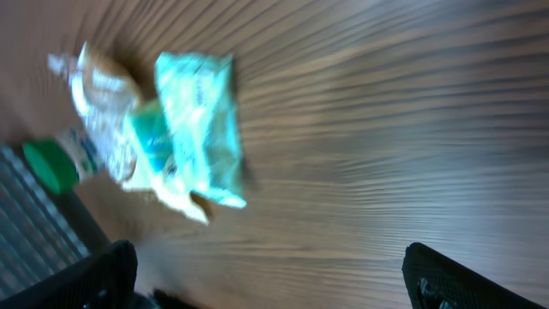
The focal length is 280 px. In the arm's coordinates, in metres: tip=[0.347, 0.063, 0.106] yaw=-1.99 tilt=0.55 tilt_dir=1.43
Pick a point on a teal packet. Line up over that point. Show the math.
Teal packet: pixel (197, 130)
Spot straight below the gripper: (363, 124)
Offset right in the image ≈ -0.120 m
Offset up in the image ≈ -0.025 m
Image right, in the arm's axes = (cos(yaw), sin(yaw)) = (cos(-1.99), sin(-1.99)) = (-0.407, -0.913)
Image up, in the arm's axes = (-sin(yaw), cos(yaw)) = (0.913, -0.407)
Move = offset right · image right + offset up · image up = -0.120 · (-0.407, -0.913) + (-0.025) · (0.913, -0.407) = (0.026, 0.120) m
Target = tip + move = (0.347, 0.063) + (0.026, 0.120) = (0.373, 0.183) m
Length of the move = √(0.026² + 0.120²) = 0.123 m
Lined up before moving (within 0.02 m)? 0.123 ≥ 0.02, so no
